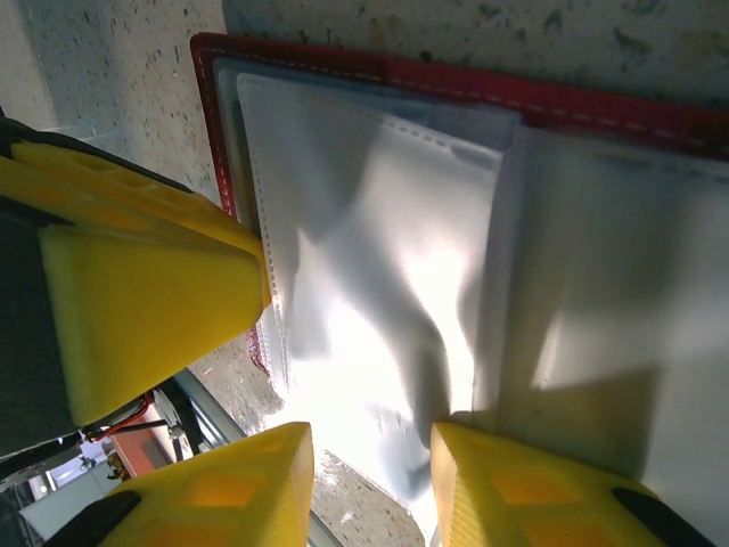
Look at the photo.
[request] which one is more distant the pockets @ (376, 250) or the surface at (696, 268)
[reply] pockets @ (376, 250)
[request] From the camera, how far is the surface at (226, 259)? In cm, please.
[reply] 8.8
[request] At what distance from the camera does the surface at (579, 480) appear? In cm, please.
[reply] 6.5
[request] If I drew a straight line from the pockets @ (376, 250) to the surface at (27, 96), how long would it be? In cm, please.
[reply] 35.8
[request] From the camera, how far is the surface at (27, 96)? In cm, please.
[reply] 31.3
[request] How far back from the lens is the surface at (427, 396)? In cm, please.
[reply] 8.8
